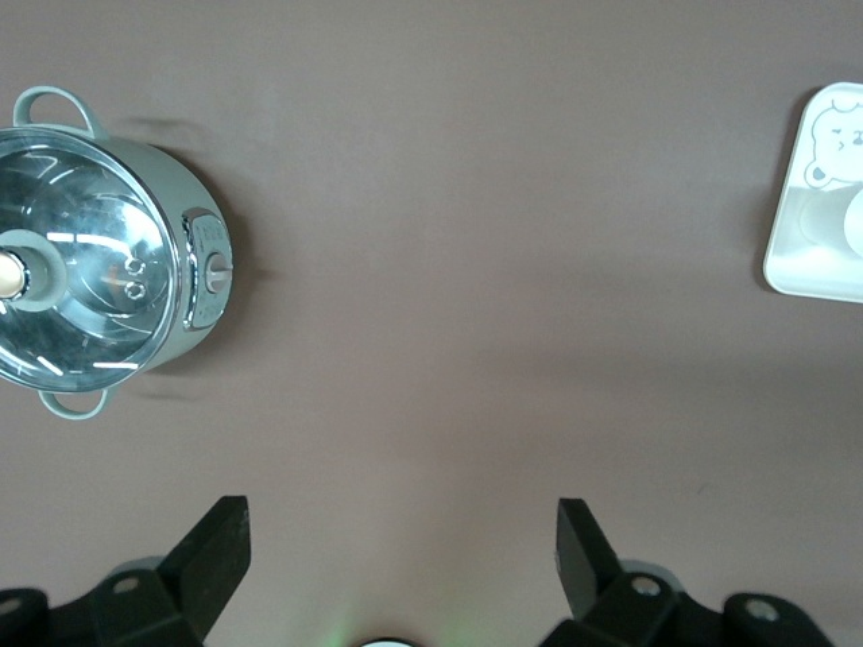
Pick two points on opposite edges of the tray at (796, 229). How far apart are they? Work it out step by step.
Physical span ≈ 21.3 cm
Opposite edges: (812, 96), (812, 297)
Apparent span = 297 - 96 = 201 px
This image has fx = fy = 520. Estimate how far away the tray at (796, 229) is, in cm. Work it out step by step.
Distance = focal length × physical span / apparent span = 520 × 21.3 / 201 = 55.1 cm
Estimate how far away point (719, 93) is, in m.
0.547
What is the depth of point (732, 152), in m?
0.559
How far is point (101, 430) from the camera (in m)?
0.654
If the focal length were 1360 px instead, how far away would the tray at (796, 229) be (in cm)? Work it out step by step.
Distance = focal length × physical span / apparent span = 1360 × 21.3 / 201 = 144.1 cm
